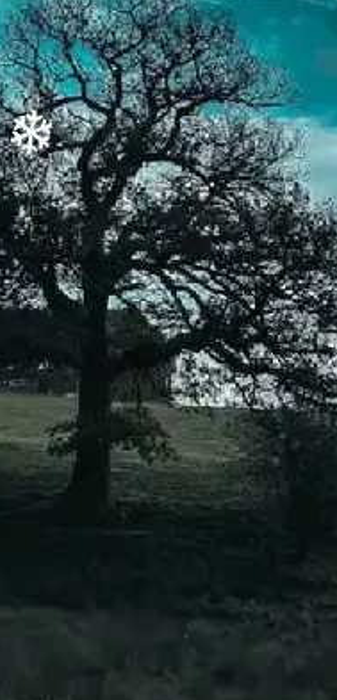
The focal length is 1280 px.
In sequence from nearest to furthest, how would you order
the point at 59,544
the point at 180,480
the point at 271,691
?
the point at 271,691, the point at 59,544, the point at 180,480

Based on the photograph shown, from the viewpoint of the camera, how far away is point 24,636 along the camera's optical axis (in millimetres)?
20064

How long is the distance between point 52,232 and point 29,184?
1805mm

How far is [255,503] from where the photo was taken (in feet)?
113

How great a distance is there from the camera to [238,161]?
32.7m

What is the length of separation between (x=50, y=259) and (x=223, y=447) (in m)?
21.9

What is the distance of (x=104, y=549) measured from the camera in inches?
1186

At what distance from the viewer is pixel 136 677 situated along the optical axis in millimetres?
17345

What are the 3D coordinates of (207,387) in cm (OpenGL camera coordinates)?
(99, -95, -3260)

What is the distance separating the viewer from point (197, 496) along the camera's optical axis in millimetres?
38140

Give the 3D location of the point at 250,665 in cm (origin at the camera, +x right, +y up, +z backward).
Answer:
(119, -457, -1854)

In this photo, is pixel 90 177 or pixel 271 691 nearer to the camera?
pixel 271 691

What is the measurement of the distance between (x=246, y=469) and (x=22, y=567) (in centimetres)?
758

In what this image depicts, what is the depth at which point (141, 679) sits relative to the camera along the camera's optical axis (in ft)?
56.7

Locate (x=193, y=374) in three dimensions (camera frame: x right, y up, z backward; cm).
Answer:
(64, -64, -3277)

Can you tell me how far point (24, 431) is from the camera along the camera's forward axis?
5271 cm

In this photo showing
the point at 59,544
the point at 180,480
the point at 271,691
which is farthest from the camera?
the point at 180,480

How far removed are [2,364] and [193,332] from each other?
488 cm

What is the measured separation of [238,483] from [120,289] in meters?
10.2

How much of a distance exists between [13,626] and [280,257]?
13.7m

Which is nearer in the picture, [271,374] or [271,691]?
[271,691]

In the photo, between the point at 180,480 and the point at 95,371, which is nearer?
the point at 95,371

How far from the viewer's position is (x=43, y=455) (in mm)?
44300
